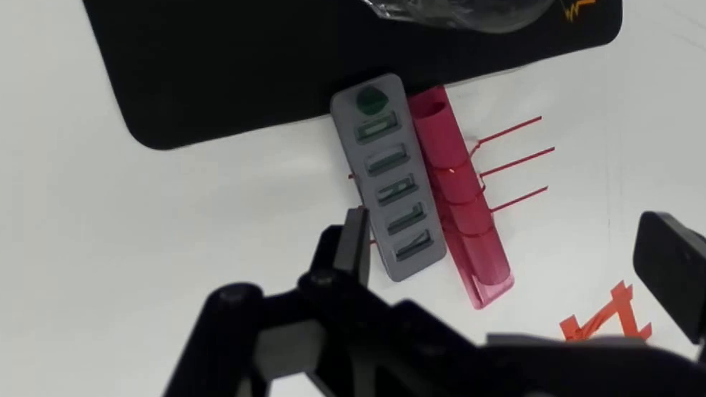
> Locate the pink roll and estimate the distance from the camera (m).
(458, 197), 0.35m
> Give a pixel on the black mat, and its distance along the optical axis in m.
(226, 18), 0.28m
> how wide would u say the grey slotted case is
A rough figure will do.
around 0.05m
